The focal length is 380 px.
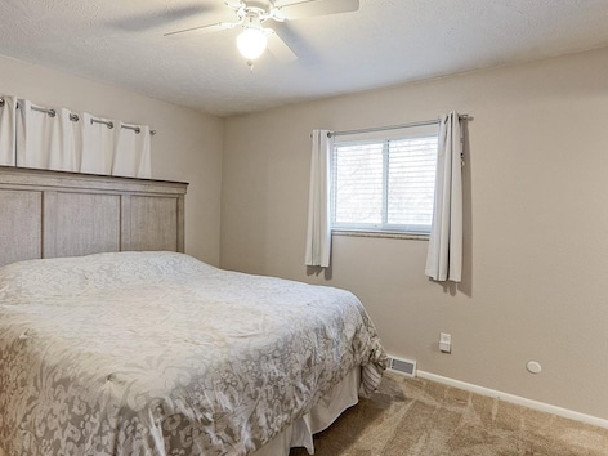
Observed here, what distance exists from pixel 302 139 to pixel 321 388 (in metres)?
2.47

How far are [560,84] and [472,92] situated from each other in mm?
542

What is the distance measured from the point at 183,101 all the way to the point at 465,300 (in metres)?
3.11

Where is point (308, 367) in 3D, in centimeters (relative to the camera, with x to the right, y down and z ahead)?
(2, 70, 194)

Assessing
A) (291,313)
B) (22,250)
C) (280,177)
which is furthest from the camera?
(280,177)

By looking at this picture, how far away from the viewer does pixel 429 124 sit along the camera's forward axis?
10.4ft

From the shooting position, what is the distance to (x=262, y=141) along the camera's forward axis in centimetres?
407

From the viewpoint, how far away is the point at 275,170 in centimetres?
399

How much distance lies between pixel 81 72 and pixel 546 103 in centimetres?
348

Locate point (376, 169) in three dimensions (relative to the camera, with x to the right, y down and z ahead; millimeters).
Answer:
(642, -531, 3482)

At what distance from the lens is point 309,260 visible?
3.65m

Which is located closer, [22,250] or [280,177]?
[22,250]

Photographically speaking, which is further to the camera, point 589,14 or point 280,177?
point 280,177

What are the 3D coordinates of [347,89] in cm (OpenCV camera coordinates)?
(37, -124, 340)

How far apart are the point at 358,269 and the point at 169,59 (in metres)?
2.35

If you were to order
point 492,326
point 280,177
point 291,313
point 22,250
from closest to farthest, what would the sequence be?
point 291,313 < point 22,250 < point 492,326 < point 280,177

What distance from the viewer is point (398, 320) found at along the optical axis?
336 centimetres

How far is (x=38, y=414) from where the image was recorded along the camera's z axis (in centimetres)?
129

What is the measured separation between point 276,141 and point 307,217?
883 mm

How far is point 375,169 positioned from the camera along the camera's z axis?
11.4ft

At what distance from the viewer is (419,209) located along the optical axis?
10.8 feet

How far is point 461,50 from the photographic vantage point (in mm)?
2618

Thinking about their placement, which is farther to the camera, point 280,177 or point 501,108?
point 280,177
